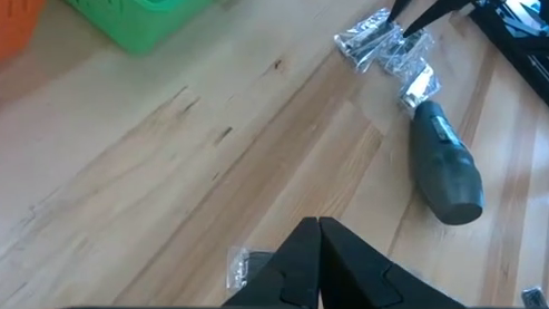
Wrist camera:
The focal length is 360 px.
depth of point <472, 96>
Use inches. A rough figure will do.
It's about 15 inches away.
Along the viewing direction, how far away is the crinkled silvery packet at <385, 49>? Use inches. A rough figure will do.
It's about 13 inches away.
How far off is the crinkled silvery packet at <385, 49> from point <317, 109>? Use inches. A rough figure will do.
5 inches
Depth of point <317, 109> minus depth of point <26, 264>? Use inches. A rough figure will do.
Around 5 inches deeper.
Check whether point <468, 266> lies at a greater depth than point <529, 180>.
No.
From this vantage point, how far off is point <438, 276>? Use inches. A rough figure will do.
Somewhere near 10 inches.
Does point <298, 206> sit beyond the 6 inches mark from the camera?
Yes.
